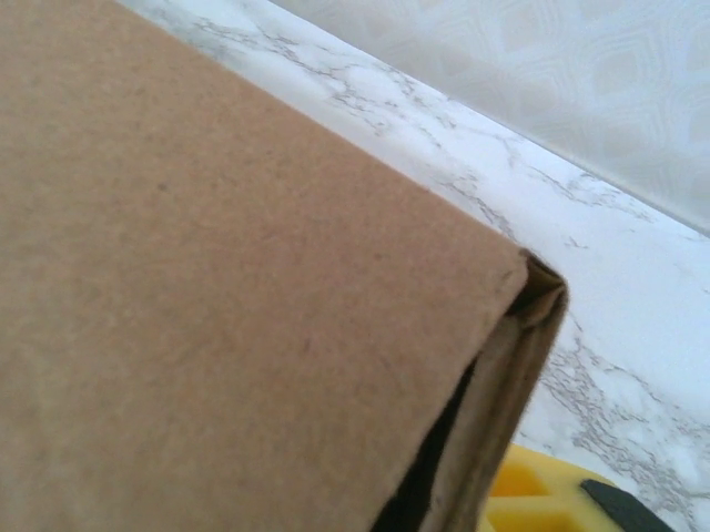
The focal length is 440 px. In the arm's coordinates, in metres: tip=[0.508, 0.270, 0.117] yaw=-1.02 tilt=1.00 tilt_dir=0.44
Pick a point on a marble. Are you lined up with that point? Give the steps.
Marble: at (619, 407)
Going straight down, the gripper lands at: (316, 485)
Error right in the image ≈ 0.147 m
Error up in the image ≈ 0.037 m
Image right, in the arm's axes = (cos(yaw), sin(yaw)) = (cos(-1.02), sin(-1.02)) = (0.523, -0.852)
Image up, in the arm's axes = (-sin(yaw), cos(yaw)) = (0.852, 0.523)
Move = error right × image right + error up × image up = 0.147 × (0.523, -0.852) + 0.037 × (0.852, 0.523) = (0.108, -0.106) m
Goal = tip + move = (0.508, 0.270) + (0.108, -0.106) = (0.616, 0.164) m
Distance to move = √(0.108² + (-0.106)²) = 0.151 m
Lined up (within 0.02 m)? 0.151 ≥ 0.02, so no
